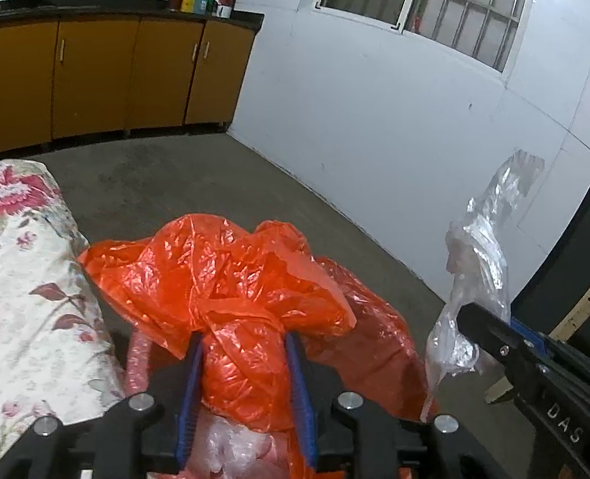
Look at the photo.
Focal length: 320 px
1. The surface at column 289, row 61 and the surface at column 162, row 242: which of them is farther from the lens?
the surface at column 289, row 61
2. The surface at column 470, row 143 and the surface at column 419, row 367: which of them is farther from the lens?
the surface at column 470, row 143
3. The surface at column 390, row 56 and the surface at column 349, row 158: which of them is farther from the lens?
the surface at column 349, row 158
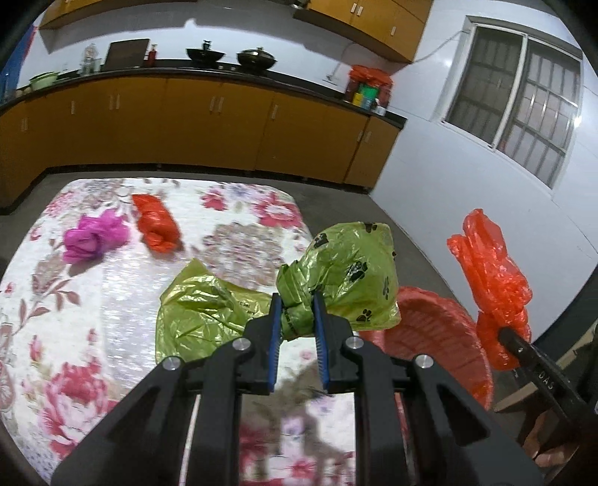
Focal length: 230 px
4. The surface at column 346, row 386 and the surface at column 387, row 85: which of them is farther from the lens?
the surface at column 387, row 85
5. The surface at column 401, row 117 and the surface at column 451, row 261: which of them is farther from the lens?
the surface at column 401, row 117
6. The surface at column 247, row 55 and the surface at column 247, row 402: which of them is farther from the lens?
the surface at column 247, row 55
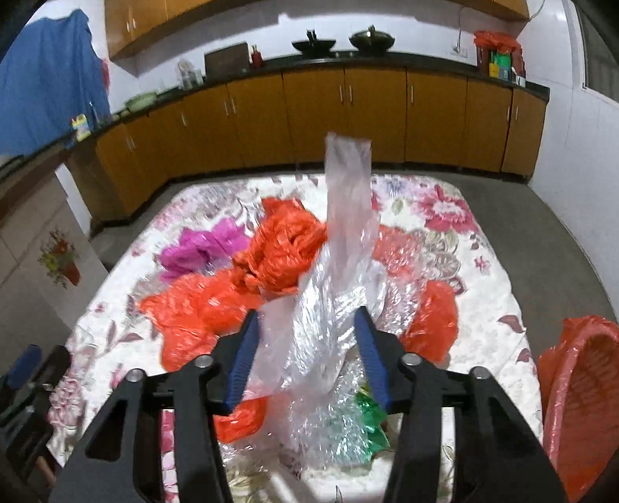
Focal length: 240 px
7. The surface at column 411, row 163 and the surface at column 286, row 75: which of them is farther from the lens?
the surface at column 411, row 163
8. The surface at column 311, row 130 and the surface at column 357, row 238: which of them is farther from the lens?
the surface at column 311, row 130
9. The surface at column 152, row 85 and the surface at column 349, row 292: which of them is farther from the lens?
the surface at column 152, row 85
